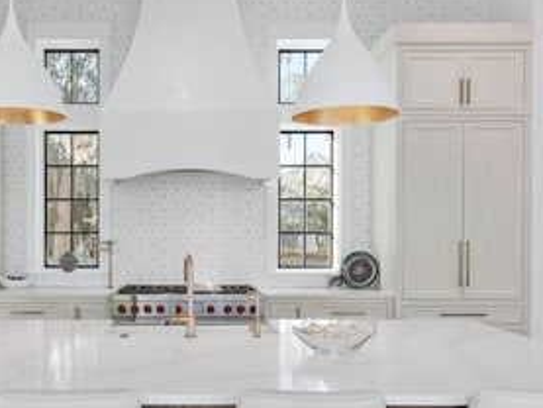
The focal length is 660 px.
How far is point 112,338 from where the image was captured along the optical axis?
99.5 inches

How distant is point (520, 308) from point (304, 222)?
161cm

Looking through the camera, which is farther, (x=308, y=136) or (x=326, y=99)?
(x=308, y=136)

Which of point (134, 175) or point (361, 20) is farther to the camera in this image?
point (361, 20)

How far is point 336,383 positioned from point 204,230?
10.7 feet

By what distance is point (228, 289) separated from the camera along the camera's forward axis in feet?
14.9

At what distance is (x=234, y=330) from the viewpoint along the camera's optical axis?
2.85m

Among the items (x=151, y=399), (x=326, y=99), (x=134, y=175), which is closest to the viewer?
(x=151, y=399)

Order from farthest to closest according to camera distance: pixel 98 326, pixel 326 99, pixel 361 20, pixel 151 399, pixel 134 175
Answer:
pixel 361 20 > pixel 134 175 > pixel 98 326 > pixel 326 99 > pixel 151 399

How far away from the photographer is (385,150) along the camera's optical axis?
4.87 metres

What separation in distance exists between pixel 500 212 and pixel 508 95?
790 millimetres

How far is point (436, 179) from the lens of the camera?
4.67 meters

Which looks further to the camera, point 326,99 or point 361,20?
point 361,20

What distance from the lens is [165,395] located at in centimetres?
167

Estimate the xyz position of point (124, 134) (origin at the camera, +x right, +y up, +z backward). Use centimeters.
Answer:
(-100, 47, -442)

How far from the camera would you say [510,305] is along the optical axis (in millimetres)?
4671

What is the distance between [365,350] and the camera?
2.37 m

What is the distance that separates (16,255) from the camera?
4.89m

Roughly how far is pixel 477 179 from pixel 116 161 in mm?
2437

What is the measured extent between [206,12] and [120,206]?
1.55m

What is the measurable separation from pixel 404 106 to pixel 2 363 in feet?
11.1

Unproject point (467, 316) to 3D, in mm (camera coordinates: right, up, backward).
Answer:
(1297, -770, -4660)

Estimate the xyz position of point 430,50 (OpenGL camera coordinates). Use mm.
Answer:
(1034, 1021, -4689)
